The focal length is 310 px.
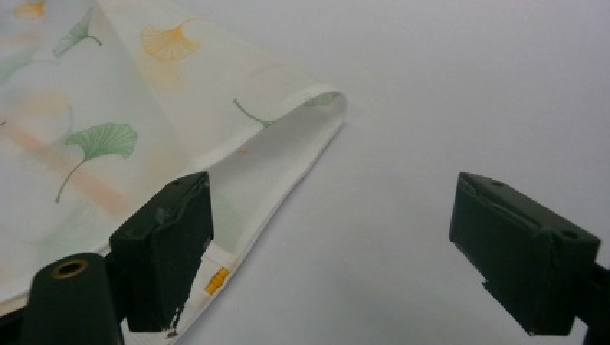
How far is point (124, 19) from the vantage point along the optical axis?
0.307 m

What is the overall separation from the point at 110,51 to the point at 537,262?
337mm

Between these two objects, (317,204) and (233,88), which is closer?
(317,204)

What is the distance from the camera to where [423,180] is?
17.8 centimetres

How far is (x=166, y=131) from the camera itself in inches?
8.44

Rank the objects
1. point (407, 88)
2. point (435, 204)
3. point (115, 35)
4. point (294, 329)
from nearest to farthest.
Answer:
point (294, 329) → point (435, 204) → point (407, 88) → point (115, 35)

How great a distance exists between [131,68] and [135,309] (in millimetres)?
253

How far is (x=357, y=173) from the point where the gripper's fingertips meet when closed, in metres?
0.076

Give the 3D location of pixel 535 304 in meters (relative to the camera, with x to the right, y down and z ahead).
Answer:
(0.049, 0.028, 0.065)

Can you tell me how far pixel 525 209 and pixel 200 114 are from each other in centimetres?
20.2

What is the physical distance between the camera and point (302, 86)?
220 millimetres

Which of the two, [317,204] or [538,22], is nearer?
[317,204]

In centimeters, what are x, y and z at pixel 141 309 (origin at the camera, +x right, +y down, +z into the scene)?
(-3.5, 3.0, 6.7)

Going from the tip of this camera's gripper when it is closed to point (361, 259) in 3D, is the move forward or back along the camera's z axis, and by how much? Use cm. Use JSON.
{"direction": "forward", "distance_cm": 4.2}

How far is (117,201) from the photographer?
0.597 ft

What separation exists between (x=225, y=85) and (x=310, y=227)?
135 mm

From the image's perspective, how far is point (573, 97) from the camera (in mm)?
211

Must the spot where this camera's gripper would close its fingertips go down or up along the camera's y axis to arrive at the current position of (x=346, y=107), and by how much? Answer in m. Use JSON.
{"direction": "up", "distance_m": 0.052}

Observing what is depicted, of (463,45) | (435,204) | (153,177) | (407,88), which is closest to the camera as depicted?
(435,204)

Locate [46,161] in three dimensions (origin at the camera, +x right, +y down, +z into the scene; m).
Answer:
(-0.170, -0.007, 0.204)

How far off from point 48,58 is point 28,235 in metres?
0.190

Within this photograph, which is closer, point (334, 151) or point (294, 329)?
point (294, 329)

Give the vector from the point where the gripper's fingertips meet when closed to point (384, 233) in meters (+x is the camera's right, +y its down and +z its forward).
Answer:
(0.033, 0.025, 0.049)

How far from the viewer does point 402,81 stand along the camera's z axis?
0.755ft

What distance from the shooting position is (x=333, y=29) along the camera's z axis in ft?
0.908

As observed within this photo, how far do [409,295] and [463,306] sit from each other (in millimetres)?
24

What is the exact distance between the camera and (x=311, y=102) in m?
0.222
